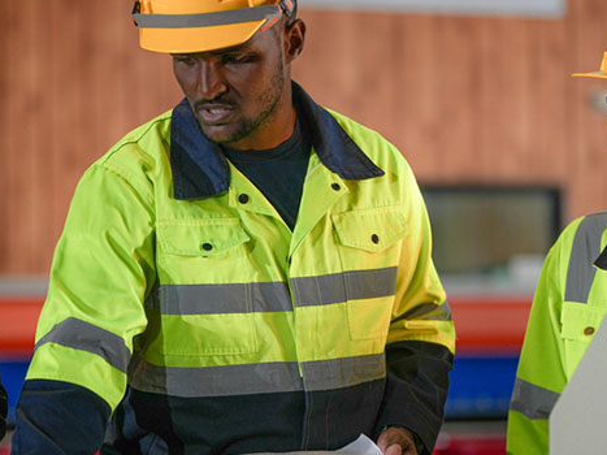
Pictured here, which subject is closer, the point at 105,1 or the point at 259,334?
the point at 259,334

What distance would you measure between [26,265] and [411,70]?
2.49 metres

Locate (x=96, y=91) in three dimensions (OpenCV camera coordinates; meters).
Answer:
(-1.11, -0.73, 7.55)

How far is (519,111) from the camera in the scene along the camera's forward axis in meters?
8.33

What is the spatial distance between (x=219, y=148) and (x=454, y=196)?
632 cm

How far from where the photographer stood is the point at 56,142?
741 centimetres

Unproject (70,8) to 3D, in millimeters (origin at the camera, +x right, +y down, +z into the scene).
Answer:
(-1245, -1172, 7497)

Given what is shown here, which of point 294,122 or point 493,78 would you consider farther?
point 493,78

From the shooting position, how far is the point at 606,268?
2076mm

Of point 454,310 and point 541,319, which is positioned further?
point 454,310

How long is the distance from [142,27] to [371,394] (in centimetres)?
61

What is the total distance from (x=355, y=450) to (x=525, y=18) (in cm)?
679

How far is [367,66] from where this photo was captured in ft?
26.5

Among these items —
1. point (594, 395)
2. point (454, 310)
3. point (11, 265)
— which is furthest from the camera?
point (11, 265)

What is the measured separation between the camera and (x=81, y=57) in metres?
7.51

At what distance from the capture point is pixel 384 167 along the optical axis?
2033mm

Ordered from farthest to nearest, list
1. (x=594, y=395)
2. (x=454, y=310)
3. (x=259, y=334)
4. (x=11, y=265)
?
(x=11, y=265)
(x=454, y=310)
(x=259, y=334)
(x=594, y=395)

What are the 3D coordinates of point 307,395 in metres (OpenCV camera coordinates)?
(0.01, 0.22, 1.84)

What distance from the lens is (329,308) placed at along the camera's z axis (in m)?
1.89

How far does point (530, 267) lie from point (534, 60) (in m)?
1.28

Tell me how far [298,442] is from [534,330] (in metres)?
0.46

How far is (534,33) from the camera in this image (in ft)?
27.5

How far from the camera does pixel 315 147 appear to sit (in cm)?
198
